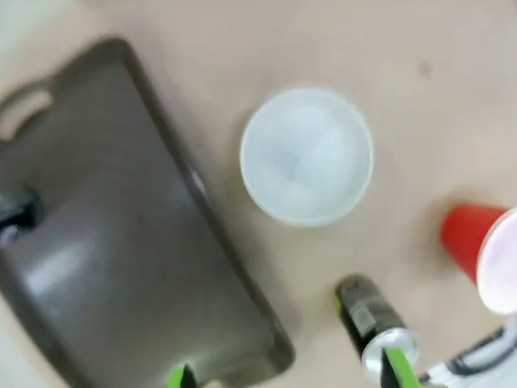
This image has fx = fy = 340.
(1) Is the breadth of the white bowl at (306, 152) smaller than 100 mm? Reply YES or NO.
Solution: NO
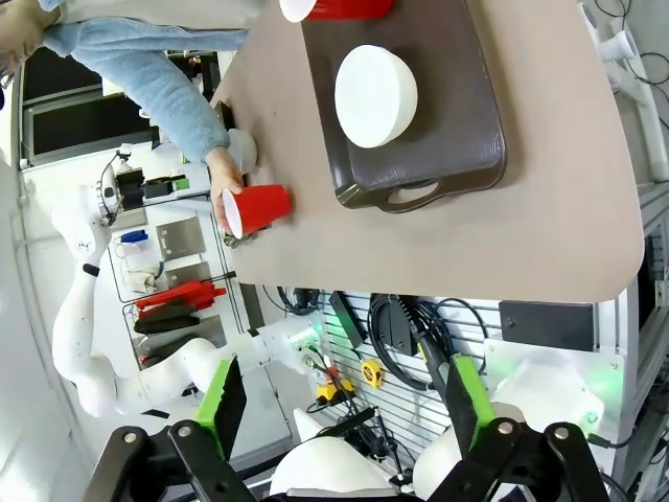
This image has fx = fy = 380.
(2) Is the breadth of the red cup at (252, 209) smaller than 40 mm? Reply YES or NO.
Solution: NO
